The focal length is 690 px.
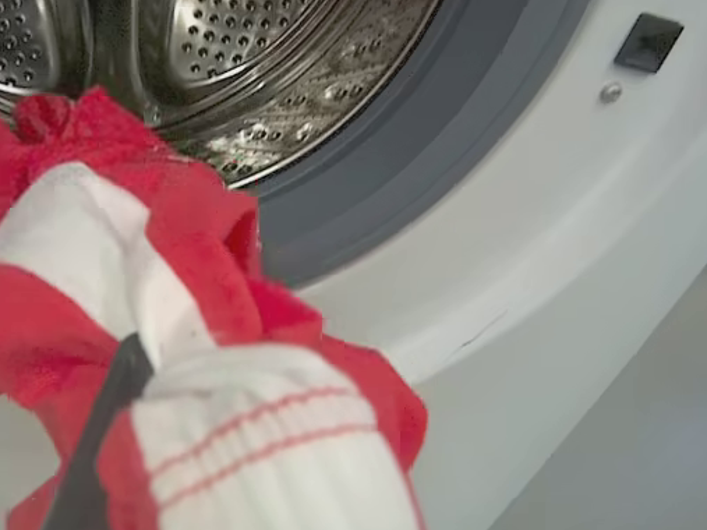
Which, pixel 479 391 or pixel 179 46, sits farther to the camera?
pixel 179 46

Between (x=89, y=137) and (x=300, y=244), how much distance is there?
10.7cm

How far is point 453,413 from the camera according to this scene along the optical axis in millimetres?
384

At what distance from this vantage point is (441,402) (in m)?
0.373

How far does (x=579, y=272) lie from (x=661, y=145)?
6.4 cm

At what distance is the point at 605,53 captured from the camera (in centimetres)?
28.9

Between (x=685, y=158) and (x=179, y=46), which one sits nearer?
(x=685, y=158)

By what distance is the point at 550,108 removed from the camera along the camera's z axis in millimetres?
298

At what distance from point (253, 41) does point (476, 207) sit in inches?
12.35

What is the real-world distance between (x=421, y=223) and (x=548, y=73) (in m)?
0.079

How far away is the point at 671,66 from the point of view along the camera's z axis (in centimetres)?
30.3

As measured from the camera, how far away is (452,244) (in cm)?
32.6

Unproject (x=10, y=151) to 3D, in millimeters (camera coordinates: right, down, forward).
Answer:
(-142, -47, 260)

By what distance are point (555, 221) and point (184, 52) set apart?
1.092 feet

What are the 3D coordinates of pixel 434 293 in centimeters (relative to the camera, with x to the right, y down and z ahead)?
(3.6, 1.3, 33.9)

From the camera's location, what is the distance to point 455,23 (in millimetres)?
290

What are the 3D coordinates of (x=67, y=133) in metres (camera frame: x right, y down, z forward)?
(-0.128, -0.060, 0.288)

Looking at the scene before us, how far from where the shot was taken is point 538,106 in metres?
0.296

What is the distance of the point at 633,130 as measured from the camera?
31.7 cm

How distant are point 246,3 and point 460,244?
0.314 m
